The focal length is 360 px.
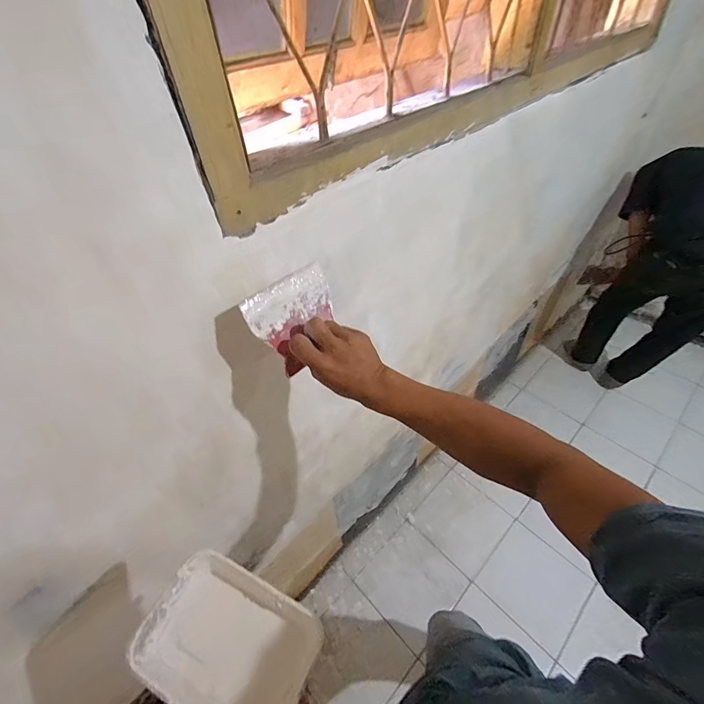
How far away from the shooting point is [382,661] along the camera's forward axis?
3.713 ft

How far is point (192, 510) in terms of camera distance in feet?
1.956

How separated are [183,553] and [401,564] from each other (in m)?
0.956

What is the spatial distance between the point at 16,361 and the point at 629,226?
1.883 m

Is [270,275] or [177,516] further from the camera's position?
[177,516]

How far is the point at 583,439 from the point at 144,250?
6.422 feet

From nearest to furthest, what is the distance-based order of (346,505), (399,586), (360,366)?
(360,366) → (346,505) → (399,586)

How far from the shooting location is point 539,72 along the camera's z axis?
2.227 feet

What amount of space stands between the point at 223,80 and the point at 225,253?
15.9 cm

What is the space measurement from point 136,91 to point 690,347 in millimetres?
2472

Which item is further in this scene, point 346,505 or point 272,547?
point 346,505

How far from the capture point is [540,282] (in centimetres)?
140.6

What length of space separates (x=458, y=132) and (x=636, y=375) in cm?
181.3

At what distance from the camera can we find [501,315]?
1251 mm

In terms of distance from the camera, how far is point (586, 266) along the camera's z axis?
1.756 m

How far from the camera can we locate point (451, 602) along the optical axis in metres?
1.233

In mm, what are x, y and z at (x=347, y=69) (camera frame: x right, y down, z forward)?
(-7, -493, 636)

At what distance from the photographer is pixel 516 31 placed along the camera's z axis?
59.9 cm

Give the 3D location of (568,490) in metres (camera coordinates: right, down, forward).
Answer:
(0.226, 0.145, 0.380)

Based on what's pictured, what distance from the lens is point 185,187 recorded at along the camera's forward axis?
0.349 m

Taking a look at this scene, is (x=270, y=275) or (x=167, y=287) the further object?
(x=270, y=275)

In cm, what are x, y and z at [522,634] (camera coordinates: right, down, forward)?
(54.1, 89.9, 115.9)

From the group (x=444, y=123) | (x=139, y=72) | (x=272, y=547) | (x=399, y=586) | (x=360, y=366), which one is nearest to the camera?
(x=139, y=72)
